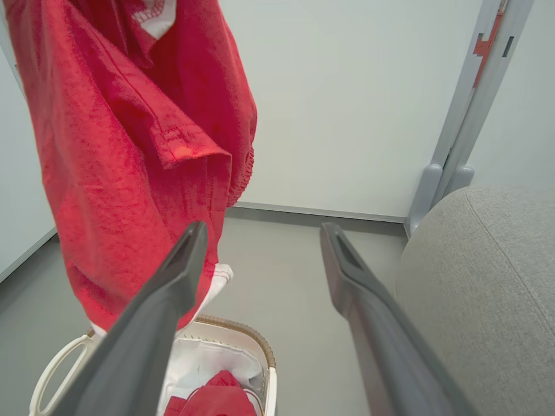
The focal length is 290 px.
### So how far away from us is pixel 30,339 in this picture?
0.540 m

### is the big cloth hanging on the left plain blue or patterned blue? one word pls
Red

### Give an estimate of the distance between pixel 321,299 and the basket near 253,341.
0.265 m

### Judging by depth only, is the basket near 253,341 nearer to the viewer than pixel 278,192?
yes

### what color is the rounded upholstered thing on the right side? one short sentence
It's light grey.

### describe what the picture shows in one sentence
A gripper's two grey fingers reach in over a grey floor, with red fabric hanging at left above a white basket that holds more red cloth, a grey upholstered piece at right and white panels behind.

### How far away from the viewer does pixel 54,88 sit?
0.110 m

